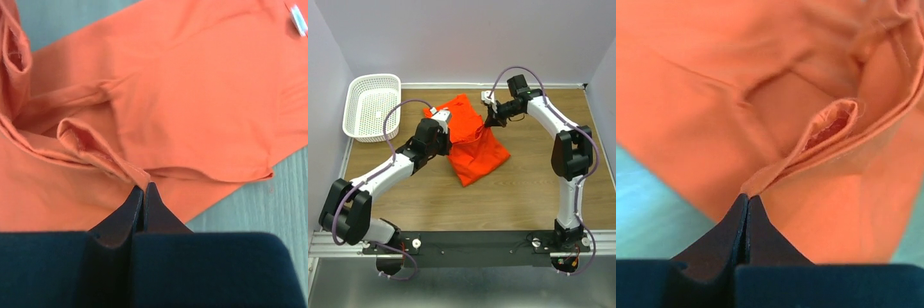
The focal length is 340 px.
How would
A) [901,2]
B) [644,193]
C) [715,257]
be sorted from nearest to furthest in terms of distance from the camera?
1. [715,257]
2. [901,2]
3. [644,193]

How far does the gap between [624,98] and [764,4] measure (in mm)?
135

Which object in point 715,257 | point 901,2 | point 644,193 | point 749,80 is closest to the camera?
point 715,257

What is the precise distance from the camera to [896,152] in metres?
0.290

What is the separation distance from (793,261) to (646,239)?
0.195 metres

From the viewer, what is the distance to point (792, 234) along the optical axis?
0.702 feet

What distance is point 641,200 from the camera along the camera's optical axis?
0.246m

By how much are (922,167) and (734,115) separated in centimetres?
17.3

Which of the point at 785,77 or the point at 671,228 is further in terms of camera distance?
the point at 785,77

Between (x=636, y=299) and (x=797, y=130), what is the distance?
25.0cm

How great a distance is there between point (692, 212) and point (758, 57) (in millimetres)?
134

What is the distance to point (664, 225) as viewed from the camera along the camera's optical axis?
24.9 centimetres

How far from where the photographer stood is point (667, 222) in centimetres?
24.9

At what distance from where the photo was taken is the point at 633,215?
244 millimetres

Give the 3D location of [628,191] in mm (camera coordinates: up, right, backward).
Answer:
(-28, -104, -245)

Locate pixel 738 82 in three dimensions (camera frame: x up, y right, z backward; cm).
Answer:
(5.6, -2.5, -26.6)

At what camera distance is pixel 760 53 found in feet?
0.906

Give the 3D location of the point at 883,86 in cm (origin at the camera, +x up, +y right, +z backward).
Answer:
(3.8, 6.3, -19.0)

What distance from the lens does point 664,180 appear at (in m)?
0.252

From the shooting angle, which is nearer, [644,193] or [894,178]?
[644,193]

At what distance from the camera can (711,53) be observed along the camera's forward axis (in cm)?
26.5

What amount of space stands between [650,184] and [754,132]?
0.286ft
